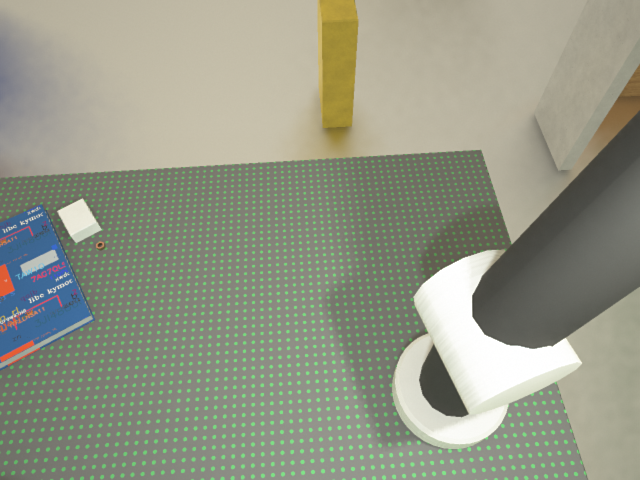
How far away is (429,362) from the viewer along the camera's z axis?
44.3 cm

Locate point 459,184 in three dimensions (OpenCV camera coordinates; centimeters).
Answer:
(18.9, -7.5, 66.9)

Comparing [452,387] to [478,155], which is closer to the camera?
[452,387]

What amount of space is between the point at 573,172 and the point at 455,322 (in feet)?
5.120

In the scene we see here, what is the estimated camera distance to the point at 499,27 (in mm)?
2109

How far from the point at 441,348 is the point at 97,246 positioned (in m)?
0.450

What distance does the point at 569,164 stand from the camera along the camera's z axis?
1.657m

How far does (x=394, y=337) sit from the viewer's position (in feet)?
1.816

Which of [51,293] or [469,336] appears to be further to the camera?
[51,293]

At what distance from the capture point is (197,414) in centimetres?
51.1

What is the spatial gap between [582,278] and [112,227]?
553 mm

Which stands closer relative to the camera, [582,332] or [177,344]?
[177,344]

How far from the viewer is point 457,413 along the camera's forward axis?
1.518 feet

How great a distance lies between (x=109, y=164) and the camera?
1.719m

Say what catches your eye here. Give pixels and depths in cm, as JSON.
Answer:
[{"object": "block", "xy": [79, 220], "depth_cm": 62.0}]

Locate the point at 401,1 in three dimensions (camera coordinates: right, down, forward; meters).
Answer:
(0.367, -1.073, 2.216)

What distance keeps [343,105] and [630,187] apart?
5.073 ft

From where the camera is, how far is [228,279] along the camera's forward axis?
59.5cm
